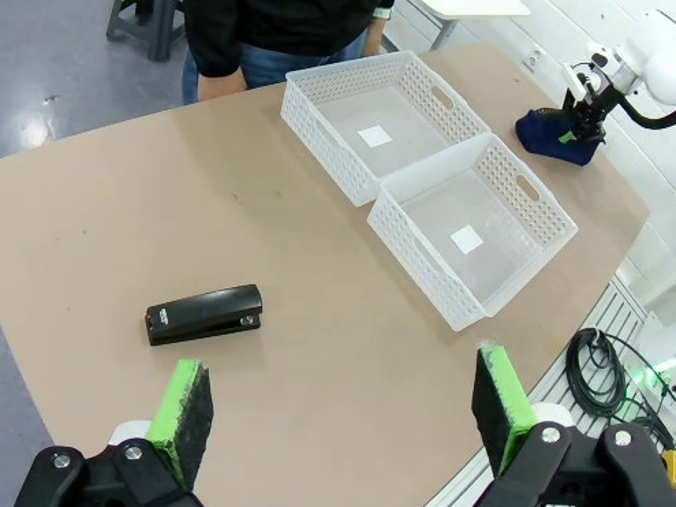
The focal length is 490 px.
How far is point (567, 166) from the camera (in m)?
0.96
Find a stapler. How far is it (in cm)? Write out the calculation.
Position in the image: (204, 312)
Edges: (145, 325), (262, 305)
Size in pixels = √((262 - 145)² + (325 - 305)²) = 119 px
True size ≈ 11.7 cm
Depth = focal length × true size / size in pixels = 490 × 11.7 / 119 = 48.2 cm
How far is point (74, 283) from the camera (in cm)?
47.3
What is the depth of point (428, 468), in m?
0.49
